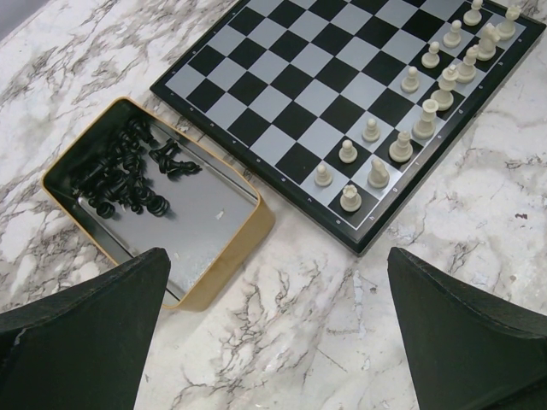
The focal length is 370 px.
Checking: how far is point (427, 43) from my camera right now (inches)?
13.8 inches
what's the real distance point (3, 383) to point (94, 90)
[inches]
17.4 inches
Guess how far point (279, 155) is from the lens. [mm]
342 millimetres
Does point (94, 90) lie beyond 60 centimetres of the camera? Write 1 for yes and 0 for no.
0
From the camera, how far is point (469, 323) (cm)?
7.9 centimetres
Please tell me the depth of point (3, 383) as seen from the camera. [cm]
6.6 centimetres
